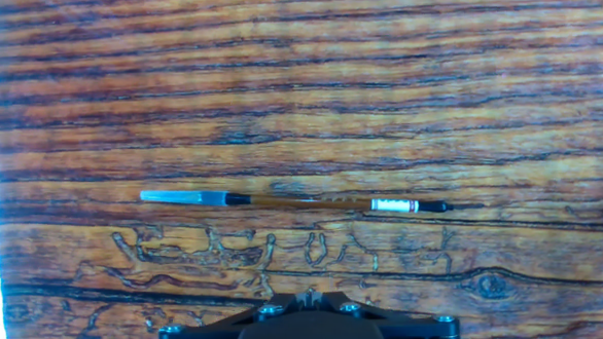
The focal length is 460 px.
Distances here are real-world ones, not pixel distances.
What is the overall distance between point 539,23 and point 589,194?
141mm

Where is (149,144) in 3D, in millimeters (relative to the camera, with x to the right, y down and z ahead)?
(-126, -21, 392)

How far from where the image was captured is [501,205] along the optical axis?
36.4 cm

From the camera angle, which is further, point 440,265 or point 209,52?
point 209,52

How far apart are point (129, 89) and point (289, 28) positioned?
14.3cm

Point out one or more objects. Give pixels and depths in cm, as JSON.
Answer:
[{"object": "brush", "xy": [287, 202], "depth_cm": 37.5}]

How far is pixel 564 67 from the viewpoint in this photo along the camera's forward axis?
365mm

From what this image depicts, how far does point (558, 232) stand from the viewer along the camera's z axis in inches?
14.15

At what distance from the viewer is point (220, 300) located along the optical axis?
0.38 m

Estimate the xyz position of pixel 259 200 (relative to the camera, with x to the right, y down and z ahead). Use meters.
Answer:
(-0.034, 0.025, 0.375)

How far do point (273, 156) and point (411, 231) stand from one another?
127mm

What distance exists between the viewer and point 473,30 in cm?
37.2

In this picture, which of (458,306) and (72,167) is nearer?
(458,306)

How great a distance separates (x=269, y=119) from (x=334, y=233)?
108 millimetres

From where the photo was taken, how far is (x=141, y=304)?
15.22 inches

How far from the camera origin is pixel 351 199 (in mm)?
371

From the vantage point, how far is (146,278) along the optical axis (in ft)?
1.27
